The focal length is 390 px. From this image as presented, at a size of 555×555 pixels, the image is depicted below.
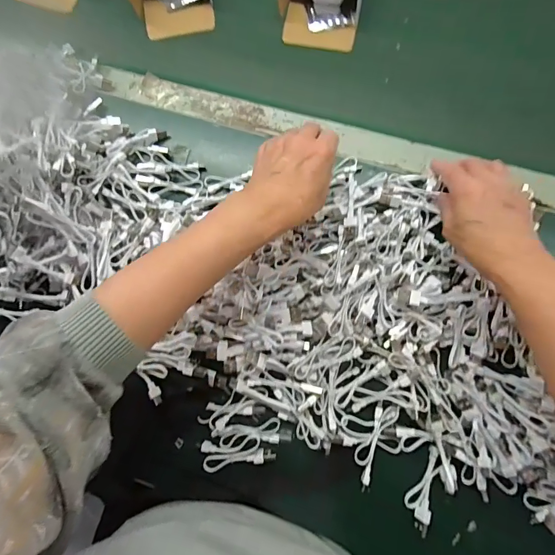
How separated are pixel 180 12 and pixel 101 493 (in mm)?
577

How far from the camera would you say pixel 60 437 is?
0.259m

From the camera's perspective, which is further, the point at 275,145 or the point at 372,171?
the point at 372,171

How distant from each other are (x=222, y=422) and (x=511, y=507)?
10.95 inches

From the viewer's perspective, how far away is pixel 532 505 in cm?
39.7

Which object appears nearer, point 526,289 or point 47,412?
point 47,412

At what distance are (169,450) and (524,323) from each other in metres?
0.346

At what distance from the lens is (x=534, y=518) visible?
391mm

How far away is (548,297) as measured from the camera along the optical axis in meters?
0.297

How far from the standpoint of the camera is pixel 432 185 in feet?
1.395

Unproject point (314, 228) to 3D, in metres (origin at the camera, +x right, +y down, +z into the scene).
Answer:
(0.040, -0.059, 0.432)

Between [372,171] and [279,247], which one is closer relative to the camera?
[279,247]

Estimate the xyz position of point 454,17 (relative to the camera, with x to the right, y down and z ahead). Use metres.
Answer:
(0.272, -0.402, 0.558)

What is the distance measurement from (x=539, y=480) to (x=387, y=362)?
0.549ft

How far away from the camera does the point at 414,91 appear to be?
624 mm

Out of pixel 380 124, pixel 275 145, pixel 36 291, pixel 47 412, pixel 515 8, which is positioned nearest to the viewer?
pixel 47 412

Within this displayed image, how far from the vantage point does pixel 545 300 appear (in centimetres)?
29.8

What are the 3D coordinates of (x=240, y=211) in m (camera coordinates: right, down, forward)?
(-0.030, -0.055, 0.305)

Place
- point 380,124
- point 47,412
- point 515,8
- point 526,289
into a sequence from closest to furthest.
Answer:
point 47,412
point 526,289
point 515,8
point 380,124

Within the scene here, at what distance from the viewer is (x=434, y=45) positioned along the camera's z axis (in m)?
0.584

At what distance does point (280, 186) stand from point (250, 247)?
0.187 feet

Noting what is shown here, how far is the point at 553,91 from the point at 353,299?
442mm

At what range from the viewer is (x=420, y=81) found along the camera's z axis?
0.615m
